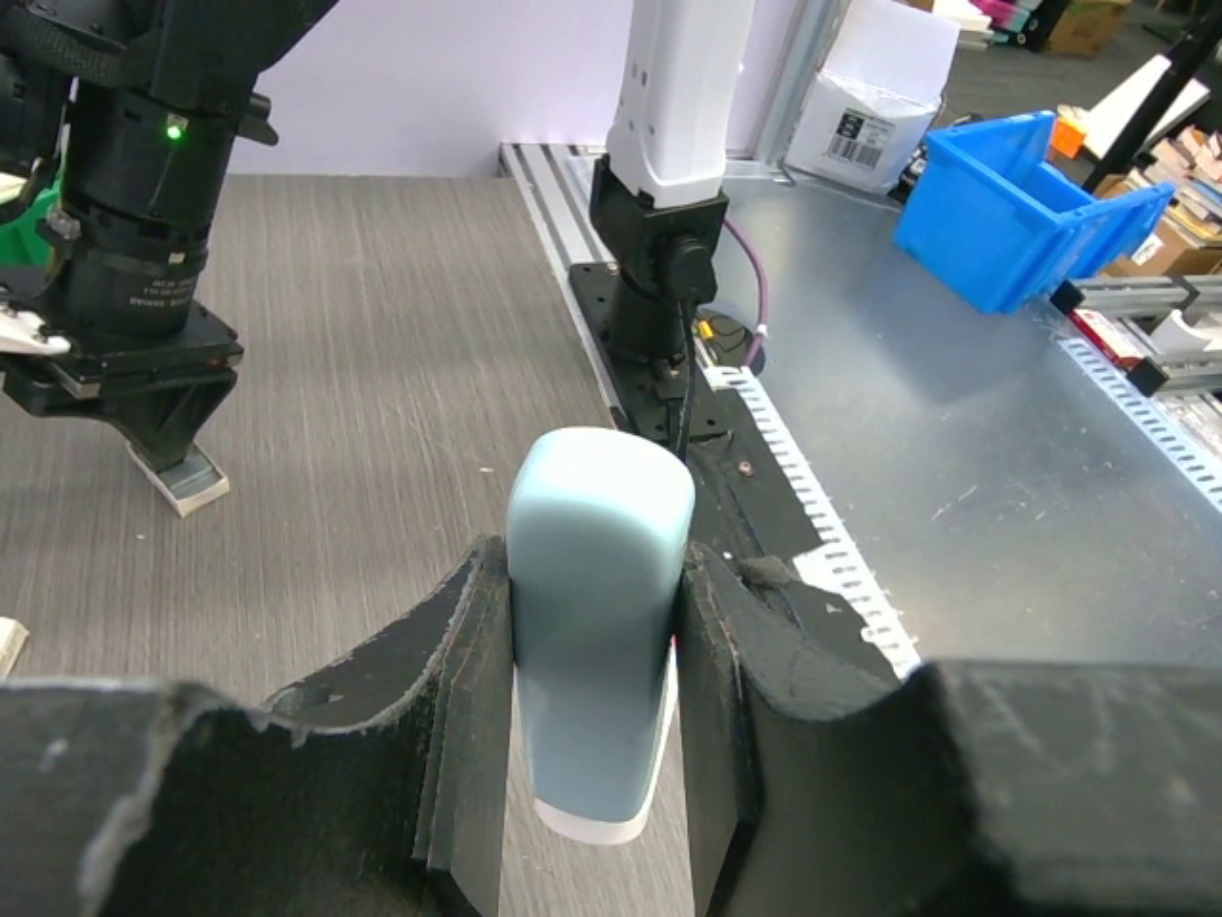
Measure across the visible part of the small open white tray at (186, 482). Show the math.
Actual size ≈ 3.1 cm
Opposite edges: (156, 485), (200, 448)
Size in the image = √((200 - 156)² + (485 - 448)²) = 57 px
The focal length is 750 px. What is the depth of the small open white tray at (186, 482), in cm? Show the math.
Distance from the camera = focal length × actual size / size in the image = 750 × 3.1 / 57 = 40.8 cm
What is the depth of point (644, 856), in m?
0.346
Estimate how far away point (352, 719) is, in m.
0.062
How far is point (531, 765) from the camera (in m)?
0.159
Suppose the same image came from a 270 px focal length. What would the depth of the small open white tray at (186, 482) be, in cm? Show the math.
Distance from the camera = focal length × actual size / size in the image = 270 × 3.1 / 57 = 14.7 cm
